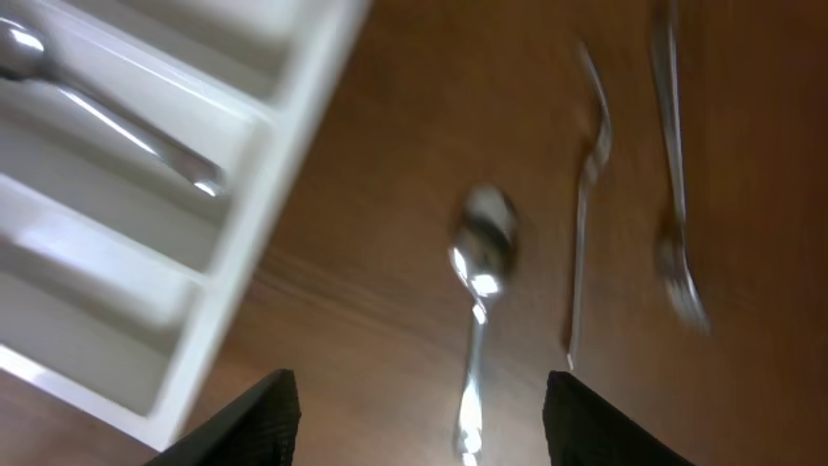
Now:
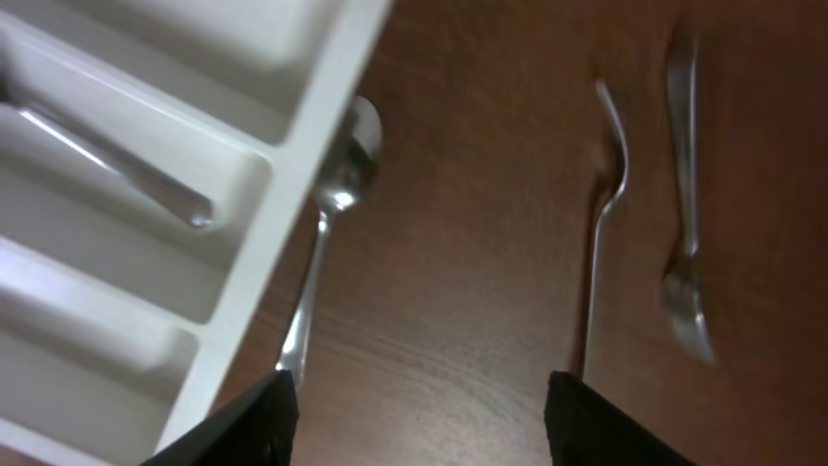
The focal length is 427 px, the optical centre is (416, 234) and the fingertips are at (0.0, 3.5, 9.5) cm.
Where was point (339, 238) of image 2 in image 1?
[333, 200]
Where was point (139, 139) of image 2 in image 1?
[158, 111]
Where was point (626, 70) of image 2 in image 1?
[607, 33]
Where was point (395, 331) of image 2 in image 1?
[386, 292]
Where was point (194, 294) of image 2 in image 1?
[201, 249]
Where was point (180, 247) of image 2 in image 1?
[189, 208]
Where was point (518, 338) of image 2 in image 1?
[508, 302]
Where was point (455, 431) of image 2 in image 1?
[449, 397]
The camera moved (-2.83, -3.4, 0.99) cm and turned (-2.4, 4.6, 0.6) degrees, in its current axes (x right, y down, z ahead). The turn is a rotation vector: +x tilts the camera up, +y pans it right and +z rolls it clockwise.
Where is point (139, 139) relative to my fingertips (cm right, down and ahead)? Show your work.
Match in image 1: (158, 111)
Lens distortion: small
Without the rotation = (158, 111) rotated by (2.4, -4.6, -0.6) degrees = (103, 87)
Disparity in y = 87 − 139 = -52 px
Pixels from centre = 87 − 234 = -147 px
Depth = (focal length × move down − pixels from centre × move ahead) / disparity = (427 × (-3.4) − (-147) × 0.99) / (-52) = (-1451.8 − (-145.53)) / (-52) = -1306.27 / (-52) = 25.1 cm
Right of the camera ≈ -16.5 cm
Down from the camera ≈ -5.6 cm
Offset = (right, down, depth) − fingertips = (-16.5, -5.6, 25.1) − (0.0, 3.5, 9.5) = (-16.5, -9.1, 15.6) cm
Between the fingers? no
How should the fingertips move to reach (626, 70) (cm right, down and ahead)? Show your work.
Match in image 1: (607, 33)
Lens distortion: small
Without the rotation = (607, 33) rotated by (2.4, -4.6, -0.6) degrees = (568, 16)
Disparity in x = 568 − 626 = -58 px
Pixels from centre = 568 − 416 = 152 px
Depth = (focal length × move right − pixels from centre × move ahead) / disparity = (427 × (-2.83) − 152 × 0.99) / (-58) = (-1208.41 − 150.48) / (-58) = -1358.89 / (-58) = 23.4 cm
Right of the camera = (x − centre x) × depth / focal length = (626 − 416) × 23.4 / 427 = 11.5 cm
Down from the camera = (y − centre y) × depth / focal length = (70 − 234) × 23.4 / 427 = -9.0 cm
Offset = (right, down, depth) − fingertips = (11.5, -9.0, 23.4) − (0.0, 3.5, 9.5) = (11.5, -12.5, 13.9) cm
Between the fingers? no
